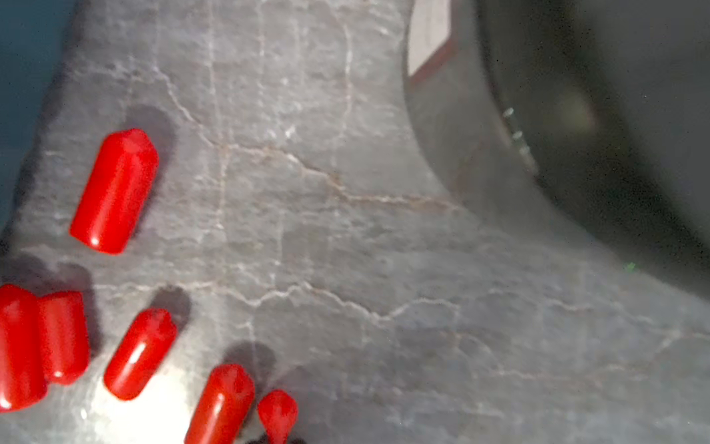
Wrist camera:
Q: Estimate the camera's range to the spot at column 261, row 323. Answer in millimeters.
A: 95 mm
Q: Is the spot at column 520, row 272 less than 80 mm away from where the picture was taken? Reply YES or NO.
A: NO
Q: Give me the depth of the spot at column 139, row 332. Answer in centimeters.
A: 8.5 cm
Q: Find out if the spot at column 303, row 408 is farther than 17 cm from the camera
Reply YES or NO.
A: NO
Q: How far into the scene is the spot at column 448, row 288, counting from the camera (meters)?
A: 0.099 m
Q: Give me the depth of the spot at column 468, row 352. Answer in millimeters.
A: 100 mm
